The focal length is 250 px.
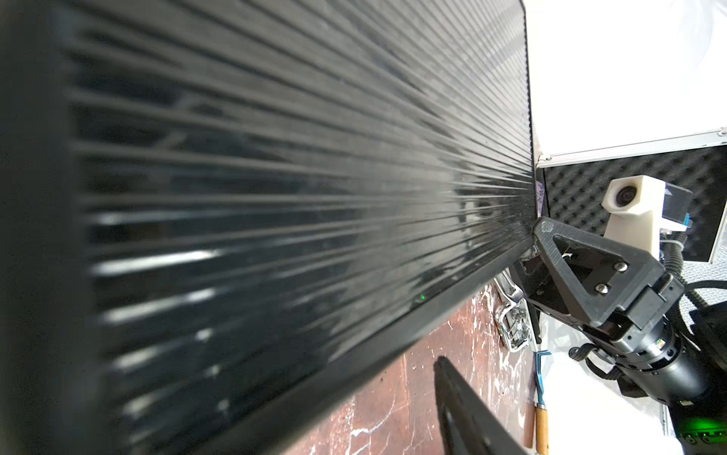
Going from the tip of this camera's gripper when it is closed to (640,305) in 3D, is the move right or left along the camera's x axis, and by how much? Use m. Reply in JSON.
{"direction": "right", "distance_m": 0.203}

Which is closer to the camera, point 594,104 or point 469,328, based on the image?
point 469,328

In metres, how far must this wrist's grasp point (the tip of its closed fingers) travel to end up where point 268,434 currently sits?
0.036

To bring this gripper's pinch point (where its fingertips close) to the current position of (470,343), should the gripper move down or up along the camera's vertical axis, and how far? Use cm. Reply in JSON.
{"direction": "down", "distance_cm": 7.2}

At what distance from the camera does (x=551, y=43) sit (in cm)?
49.8

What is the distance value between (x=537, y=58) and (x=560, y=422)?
793 mm

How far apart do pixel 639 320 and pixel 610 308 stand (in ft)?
0.067

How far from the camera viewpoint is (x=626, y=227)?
23.4 centimetres

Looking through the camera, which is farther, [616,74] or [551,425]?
[551,425]

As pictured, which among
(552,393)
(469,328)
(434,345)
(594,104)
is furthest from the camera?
(552,393)

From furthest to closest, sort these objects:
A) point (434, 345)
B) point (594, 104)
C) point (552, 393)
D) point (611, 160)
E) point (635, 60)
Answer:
point (552, 393), point (594, 104), point (635, 60), point (611, 160), point (434, 345)

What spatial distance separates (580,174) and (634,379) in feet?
0.992

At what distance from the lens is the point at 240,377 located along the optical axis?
0.071m

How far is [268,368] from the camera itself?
76mm

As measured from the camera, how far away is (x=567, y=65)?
0.530m

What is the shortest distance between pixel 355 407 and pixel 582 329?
0.204 metres

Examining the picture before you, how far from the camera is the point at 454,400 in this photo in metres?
0.074

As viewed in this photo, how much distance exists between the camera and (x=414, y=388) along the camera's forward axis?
7.72 inches

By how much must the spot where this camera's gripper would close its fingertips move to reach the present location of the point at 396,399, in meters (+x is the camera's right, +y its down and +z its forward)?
(0.024, 0.063, 0.083)

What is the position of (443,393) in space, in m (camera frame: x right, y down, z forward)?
(0.027, 0.051, 0.083)

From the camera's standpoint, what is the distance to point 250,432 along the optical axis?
0.069 meters

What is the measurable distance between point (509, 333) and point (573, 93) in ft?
1.822

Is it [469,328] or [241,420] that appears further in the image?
[469,328]

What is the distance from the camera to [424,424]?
8.11 inches

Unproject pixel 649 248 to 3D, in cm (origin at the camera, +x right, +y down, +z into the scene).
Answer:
(24.2, 1.7, 21.4)

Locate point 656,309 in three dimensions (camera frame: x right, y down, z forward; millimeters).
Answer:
(214, 56, 184)

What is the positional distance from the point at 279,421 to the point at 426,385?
17.1cm
